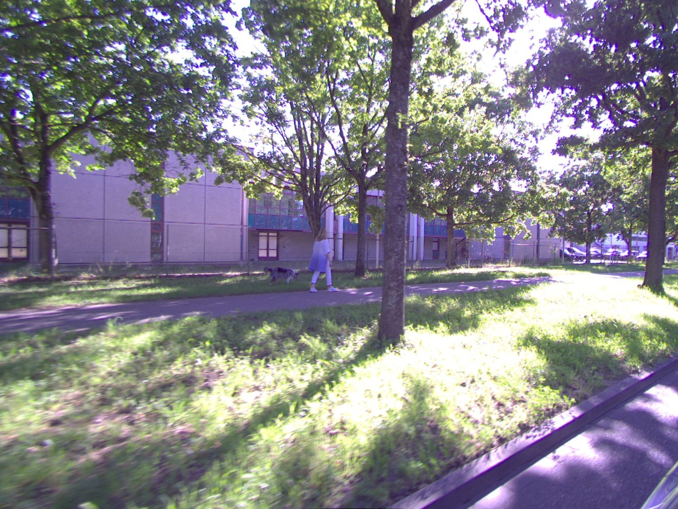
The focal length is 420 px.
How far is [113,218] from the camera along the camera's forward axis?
24771mm

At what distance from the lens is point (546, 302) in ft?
34.4

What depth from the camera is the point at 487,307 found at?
942cm

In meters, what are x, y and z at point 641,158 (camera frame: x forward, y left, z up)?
(15.92, -11.79, 3.61)

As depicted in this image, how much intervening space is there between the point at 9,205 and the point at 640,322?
105 ft

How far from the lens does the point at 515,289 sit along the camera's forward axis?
12.0 metres

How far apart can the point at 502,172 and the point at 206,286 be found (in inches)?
708

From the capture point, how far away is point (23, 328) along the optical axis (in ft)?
18.9

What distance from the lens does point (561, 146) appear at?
13284mm

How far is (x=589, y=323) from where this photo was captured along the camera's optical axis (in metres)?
7.95

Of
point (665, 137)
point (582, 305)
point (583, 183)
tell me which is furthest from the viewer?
point (583, 183)

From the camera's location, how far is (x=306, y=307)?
27.0 feet

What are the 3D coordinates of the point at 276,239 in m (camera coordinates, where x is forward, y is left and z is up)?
(38.85, 5.76, 1.30)

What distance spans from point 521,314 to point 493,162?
1319cm

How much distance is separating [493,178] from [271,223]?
62.8 feet

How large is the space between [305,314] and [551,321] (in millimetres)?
4623

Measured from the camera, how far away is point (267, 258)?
38493 mm

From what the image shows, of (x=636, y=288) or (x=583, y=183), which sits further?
(x=583, y=183)

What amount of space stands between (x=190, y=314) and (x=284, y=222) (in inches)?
1183

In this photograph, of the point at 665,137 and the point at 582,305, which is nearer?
the point at 582,305

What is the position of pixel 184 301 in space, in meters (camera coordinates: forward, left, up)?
(8.75, 3.15, -0.92)

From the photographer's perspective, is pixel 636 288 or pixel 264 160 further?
pixel 264 160

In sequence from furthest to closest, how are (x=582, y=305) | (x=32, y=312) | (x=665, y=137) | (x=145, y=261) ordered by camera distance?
(x=145, y=261)
(x=665, y=137)
(x=582, y=305)
(x=32, y=312)
